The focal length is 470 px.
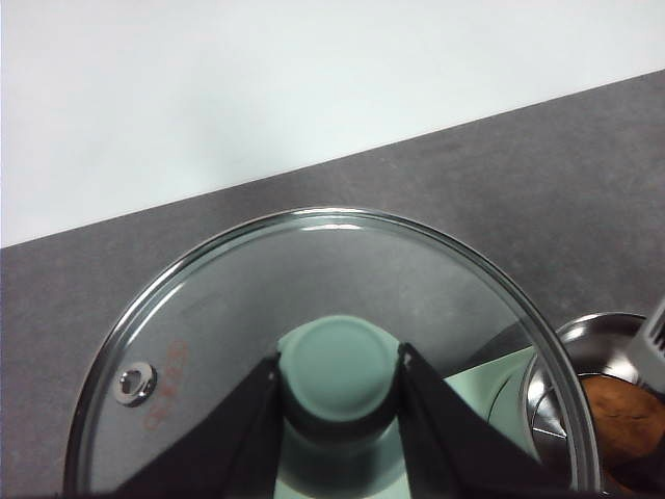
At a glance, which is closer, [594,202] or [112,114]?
[112,114]

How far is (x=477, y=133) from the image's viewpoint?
627 mm

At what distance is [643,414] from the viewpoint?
12.23 inches

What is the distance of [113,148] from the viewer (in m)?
0.47

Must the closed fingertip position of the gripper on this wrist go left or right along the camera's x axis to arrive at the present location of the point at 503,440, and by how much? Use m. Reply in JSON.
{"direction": "right", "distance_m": 0.026}

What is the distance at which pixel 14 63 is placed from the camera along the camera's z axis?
15.11 inches

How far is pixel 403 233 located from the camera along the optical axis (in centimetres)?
18.3

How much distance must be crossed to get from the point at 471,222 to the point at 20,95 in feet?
1.50

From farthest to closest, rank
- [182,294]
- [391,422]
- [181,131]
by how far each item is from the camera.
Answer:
1. [181,131]
2. [182,294]
3. [391,422]

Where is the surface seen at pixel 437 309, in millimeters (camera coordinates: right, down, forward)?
(37, 22, 177)

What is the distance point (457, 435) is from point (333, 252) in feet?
0.35

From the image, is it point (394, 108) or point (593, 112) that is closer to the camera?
point (394, 108)

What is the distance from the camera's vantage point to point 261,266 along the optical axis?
177 mm

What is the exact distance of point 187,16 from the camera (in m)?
0.41

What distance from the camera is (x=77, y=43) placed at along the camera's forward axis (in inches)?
15.40

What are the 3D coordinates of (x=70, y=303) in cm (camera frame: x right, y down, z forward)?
(-27.7, 5.4, 48.6)

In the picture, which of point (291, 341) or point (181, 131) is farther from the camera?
point (181, 131)

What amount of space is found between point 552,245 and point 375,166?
0.23 meters

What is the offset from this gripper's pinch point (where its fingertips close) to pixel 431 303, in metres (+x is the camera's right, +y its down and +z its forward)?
(0.033, -0.010, 0.054)

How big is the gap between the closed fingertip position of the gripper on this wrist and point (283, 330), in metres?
0.05

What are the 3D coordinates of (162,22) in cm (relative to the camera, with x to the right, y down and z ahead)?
(-15.1, -19.3, 40.2)

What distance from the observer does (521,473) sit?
7.0 centimetres

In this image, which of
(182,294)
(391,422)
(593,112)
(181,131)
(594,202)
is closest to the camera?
(391,422)

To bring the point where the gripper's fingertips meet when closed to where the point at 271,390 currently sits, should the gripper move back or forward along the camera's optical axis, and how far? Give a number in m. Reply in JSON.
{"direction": "back", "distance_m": 0.024}

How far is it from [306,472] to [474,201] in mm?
488

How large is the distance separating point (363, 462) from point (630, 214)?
556 millimetres

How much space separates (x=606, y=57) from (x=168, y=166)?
593 millimetres
